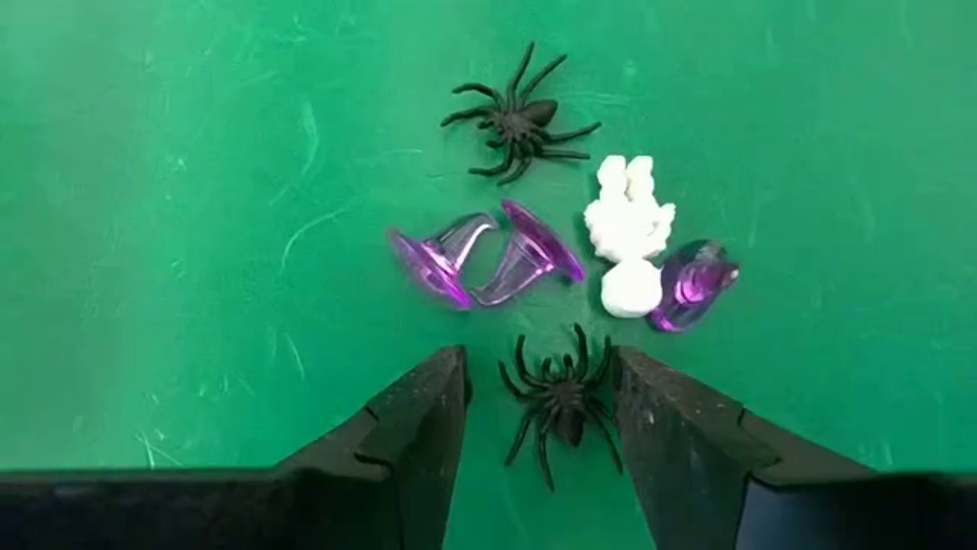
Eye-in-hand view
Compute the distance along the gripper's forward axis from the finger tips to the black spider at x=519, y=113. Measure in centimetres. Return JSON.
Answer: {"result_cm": 2.4}
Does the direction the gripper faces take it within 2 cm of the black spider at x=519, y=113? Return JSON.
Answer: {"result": false}
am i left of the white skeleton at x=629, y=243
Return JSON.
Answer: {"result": true}
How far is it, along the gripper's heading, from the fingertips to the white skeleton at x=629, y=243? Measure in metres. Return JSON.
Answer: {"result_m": 0.007}
